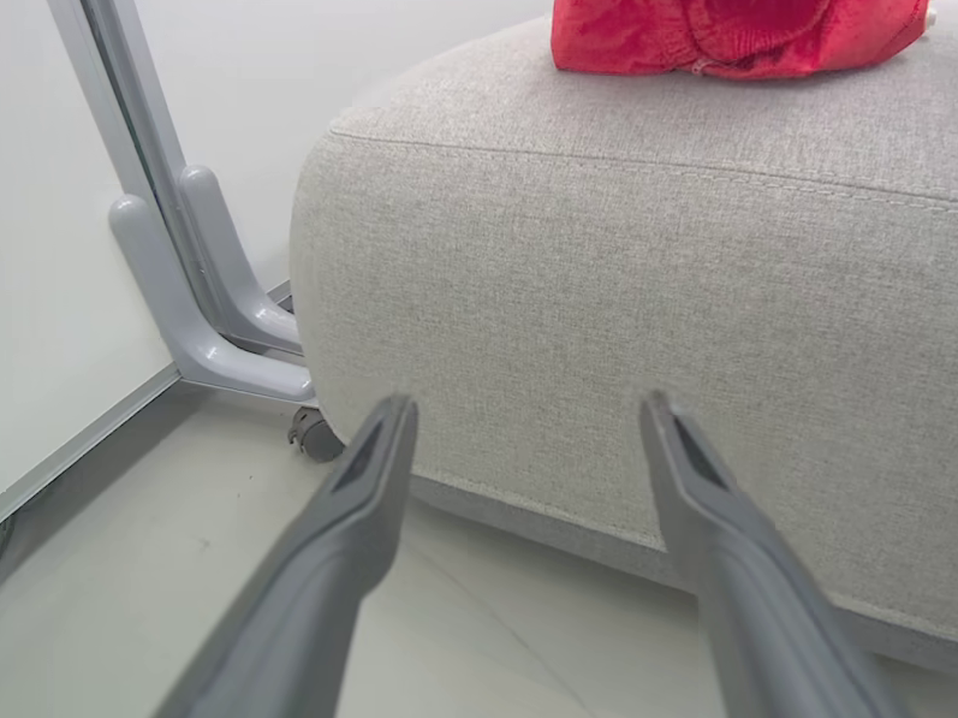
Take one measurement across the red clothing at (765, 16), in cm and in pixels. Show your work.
True size ≈ 17.6 cm
Edges: (553, 16), (927, 16)
Apparent size = 927 - 553 = 374 px
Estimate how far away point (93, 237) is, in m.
0.47
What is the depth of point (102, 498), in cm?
53.2
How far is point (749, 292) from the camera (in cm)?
24.6
